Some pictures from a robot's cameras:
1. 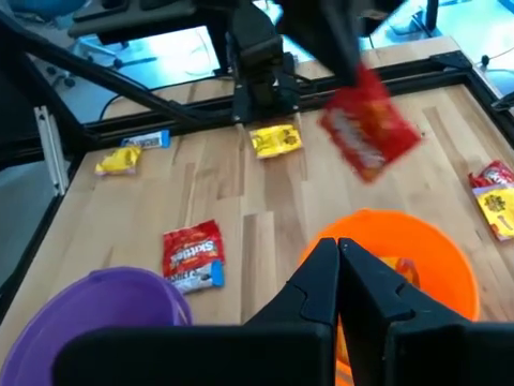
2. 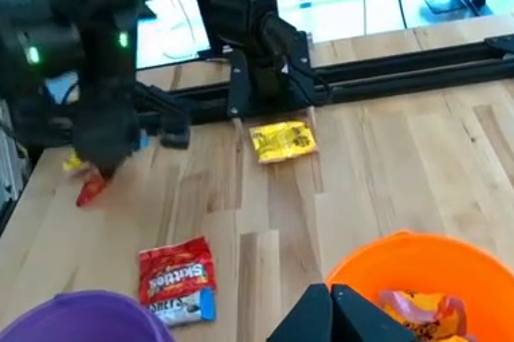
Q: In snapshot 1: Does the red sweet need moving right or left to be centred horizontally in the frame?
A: Left.
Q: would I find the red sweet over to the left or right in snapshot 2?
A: Left.
